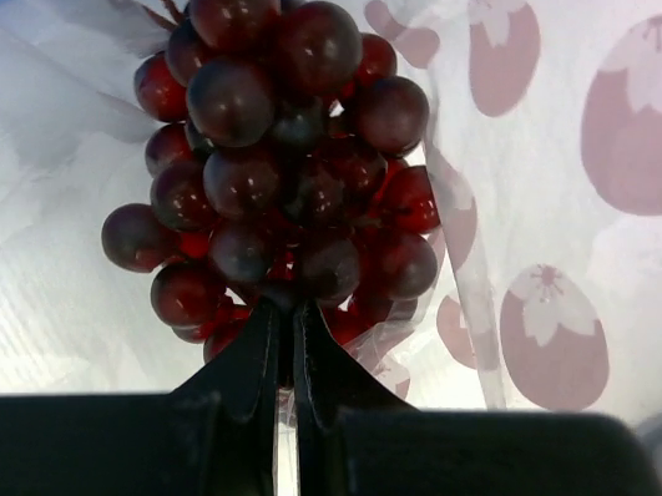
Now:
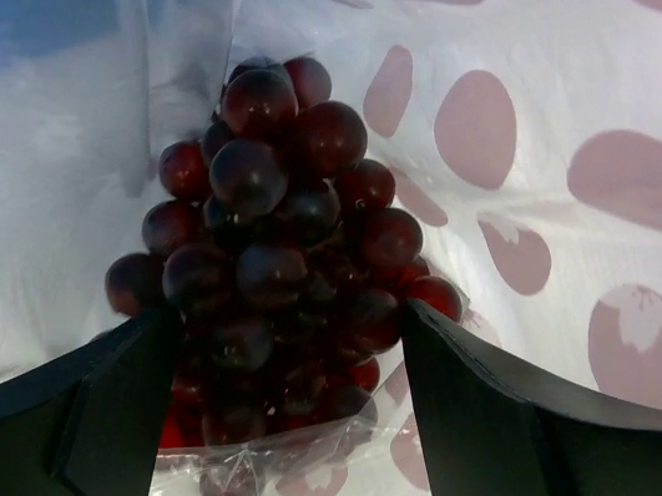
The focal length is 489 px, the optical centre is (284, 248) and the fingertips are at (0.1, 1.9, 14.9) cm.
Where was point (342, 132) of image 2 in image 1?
[332, 42]
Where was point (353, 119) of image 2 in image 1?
[344, 23]
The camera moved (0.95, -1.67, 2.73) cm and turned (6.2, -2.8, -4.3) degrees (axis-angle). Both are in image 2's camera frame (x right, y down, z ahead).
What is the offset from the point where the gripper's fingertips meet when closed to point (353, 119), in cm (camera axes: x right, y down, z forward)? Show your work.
In image 1: (344, 23)
Lens distortion: too large to triangulate
Estimated depth: about 14.0 cm
Right of the camera = (x - centre x) * depth / focal length = (353 - 284) * 14.0 / 489 = 2.0 cm
Down from the camera = (y - centre y) * depth / focal length = (119 - 248) * 14.0 / 489 = -3.7 cm
Offset = (right, down, depth) - fingertips = (2.0, -3.7, 14.0) - (0.1, 1.9, 14.9) = (1.9, -5.6, -0.9) cm
Between the fingers? no
